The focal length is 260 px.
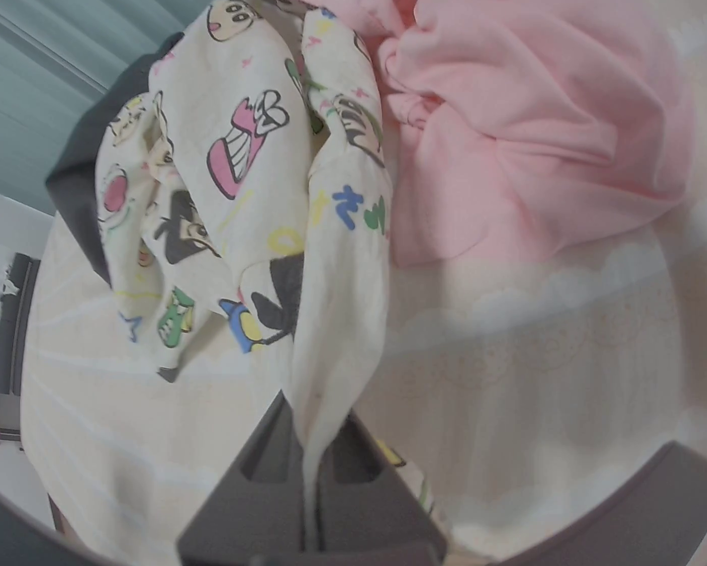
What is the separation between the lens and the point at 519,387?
9.1 centimetres

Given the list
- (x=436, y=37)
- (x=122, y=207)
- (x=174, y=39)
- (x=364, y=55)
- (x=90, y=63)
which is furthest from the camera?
(x=90, y=63)

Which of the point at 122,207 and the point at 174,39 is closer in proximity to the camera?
the point at 122,207

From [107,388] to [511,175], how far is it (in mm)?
368

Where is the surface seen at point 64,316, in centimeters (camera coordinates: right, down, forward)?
(-50.9, 8.5, 29.5)

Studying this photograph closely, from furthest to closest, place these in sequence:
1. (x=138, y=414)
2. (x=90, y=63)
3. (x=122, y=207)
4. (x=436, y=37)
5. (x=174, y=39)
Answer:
(x=90, y=63) → (x=174, y=39) → (x=138, y=414) → (x=122, y=207) → (x=436, y=37)

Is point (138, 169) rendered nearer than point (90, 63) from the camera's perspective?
Yes

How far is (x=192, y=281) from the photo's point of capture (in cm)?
11.5

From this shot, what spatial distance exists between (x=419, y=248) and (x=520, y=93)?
7.4 centimetres

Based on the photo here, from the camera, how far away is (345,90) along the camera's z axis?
0.091 metres

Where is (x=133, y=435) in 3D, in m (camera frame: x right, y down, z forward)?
(-0.182, 0.144, 0.163)

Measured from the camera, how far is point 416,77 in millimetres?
104

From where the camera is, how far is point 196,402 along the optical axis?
144 mm

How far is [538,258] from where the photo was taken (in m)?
0.096

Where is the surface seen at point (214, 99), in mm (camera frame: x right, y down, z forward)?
(-61, -82, 89)

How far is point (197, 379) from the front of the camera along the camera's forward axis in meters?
0.147

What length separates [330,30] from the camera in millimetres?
100

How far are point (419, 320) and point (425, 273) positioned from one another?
20 millimetres

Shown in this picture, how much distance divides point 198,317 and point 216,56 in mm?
145

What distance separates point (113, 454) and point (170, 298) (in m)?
0.208

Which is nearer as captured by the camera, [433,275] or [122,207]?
[433,275]

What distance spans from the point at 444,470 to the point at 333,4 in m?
0.228

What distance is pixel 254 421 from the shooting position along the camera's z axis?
0.127 meters
